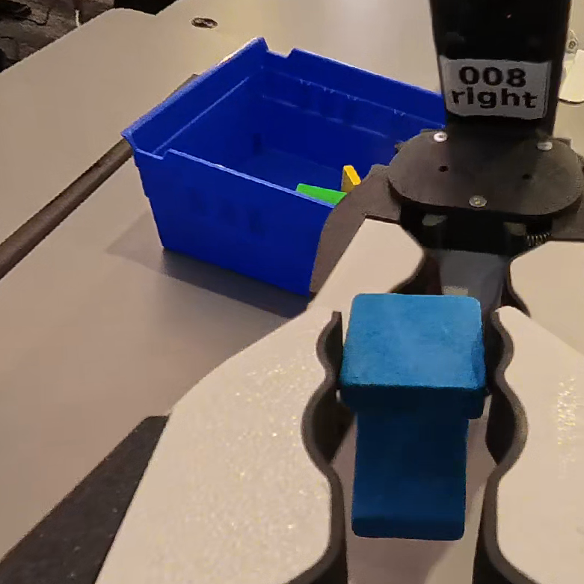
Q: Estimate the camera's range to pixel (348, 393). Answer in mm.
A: approximately 122 mm
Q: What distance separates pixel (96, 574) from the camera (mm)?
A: approximately 73 mm
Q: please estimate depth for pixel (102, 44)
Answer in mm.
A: approximately 795 mm
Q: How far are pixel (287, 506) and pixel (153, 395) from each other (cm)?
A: approximately 35.4 cm
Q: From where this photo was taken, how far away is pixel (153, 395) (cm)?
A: approximately 41.9 cm
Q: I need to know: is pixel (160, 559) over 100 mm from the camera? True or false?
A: false
